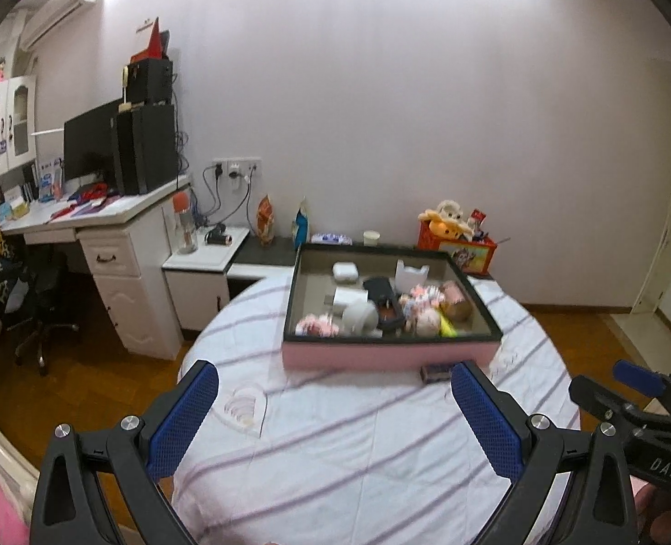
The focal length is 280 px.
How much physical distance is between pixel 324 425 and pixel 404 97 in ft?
4.143

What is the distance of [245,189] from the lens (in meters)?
1.257

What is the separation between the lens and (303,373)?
324 millimetres

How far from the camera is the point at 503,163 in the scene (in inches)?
46.15

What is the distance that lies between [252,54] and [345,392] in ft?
4.355

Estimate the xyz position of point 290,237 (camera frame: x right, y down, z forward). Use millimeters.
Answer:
(-221, -176, 1383)

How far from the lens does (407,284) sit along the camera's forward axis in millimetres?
448

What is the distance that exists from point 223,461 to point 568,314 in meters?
2.440

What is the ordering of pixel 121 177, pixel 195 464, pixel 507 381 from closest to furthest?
pixel 195 464 → pixel 507 381 → pixel 121 177

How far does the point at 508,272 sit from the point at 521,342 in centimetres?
135.0

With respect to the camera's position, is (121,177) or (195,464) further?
(121,177)

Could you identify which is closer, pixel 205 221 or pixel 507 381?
pixel 507 381

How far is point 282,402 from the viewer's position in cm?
28.3

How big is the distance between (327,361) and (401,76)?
1.220m

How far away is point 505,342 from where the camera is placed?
14.99 inches

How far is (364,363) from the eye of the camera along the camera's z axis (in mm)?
324

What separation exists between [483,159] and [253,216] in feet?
3.875

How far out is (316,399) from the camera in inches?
11.48

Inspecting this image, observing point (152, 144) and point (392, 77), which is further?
point (392, 77)

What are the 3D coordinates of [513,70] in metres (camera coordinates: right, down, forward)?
(0.882, -1.012, 0.913)

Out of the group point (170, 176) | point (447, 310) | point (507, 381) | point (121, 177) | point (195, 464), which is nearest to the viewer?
point (195, 464)

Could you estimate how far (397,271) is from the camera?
0.456 meters

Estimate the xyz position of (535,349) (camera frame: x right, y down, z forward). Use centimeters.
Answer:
(33.0, 12.3, 36.4)
